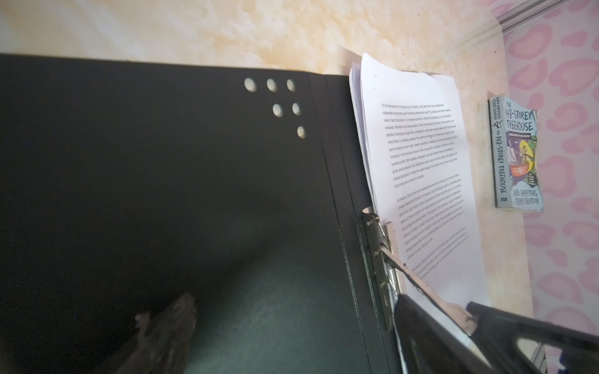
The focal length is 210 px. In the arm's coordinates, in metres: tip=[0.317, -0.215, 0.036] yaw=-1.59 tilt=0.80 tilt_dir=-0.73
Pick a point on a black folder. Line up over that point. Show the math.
Black folder: pixel (169, 191)
Spot straight below the gripper: (260, 288)
Offset right in the image ≈ -0.047 m
Offset up in the image ≈ 0.049 m
Image right, in the arm's axes = (cos(yaw), sin(yaw)) = (cos(-1.59), sin(-1.59)) = (-0.019, -1.000)
Image up, in the arm's axes = (-sin(yaw), cos(yaw)) = (1.000, -0.019)
Move = offset right × image right + offset up × image up = -0.047 × (-0.019, -1.000) + 0.049 × (1.000, -0.019) = (0.050, 0.046) m
New position = tip + move = (0.317, -0.215) + (0.050, 0.046) = (0.367, -0.169) m
Distance to move = √(0.050² + 0.046²) = 0.068 m
Lined up to begin with (within 0.02 m)? 0.068 ≥ 0.02, so no
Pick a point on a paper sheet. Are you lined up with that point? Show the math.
Paper sheet: pixel (415, 147)
Spot straight below the gripper: (260, 288)
Offset right in the image ≈ 0.178 m
Offset up in the image ≈ 0.103 m
Image right, in the arm's axes = (cos(yaw), sin(yaw)) = (cos(-1.59), sin(-1.59)) = (-0.019, -1.000)
Image up, in the arm's axes = (-sin(yaw), cos(yaw)) = (1.000, -0.019)
Move = offset right × image right + offset up × image up = 0.178 × (-0.019, -1.000) + 0.103 × (1.000, -0.019) = (0.100, -0.180) m
New position = tip + move = (0.317, -0.215) + (0.100, -0.180) = (0.417, -0.395) m
Distance to move = √(0.100² + (-0.180)²) = 0.206 m
Lined up (within 0.02 m)? 0.206 ≥ 0.02, so no
